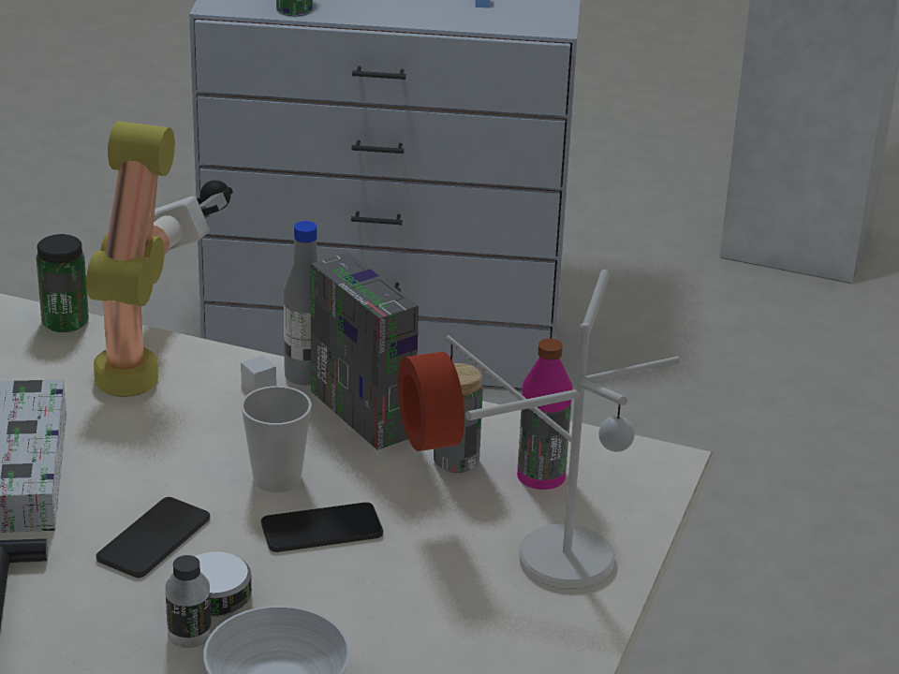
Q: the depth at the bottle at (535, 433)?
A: 8.3 ft
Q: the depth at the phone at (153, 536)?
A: 8.0 ft
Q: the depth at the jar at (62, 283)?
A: 9.2 ft
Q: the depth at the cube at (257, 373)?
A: 8.9 ft
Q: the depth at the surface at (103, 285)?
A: 8.6 ft
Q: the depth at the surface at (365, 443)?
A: 8.6 ft
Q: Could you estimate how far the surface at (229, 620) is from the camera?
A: 7.4 ft
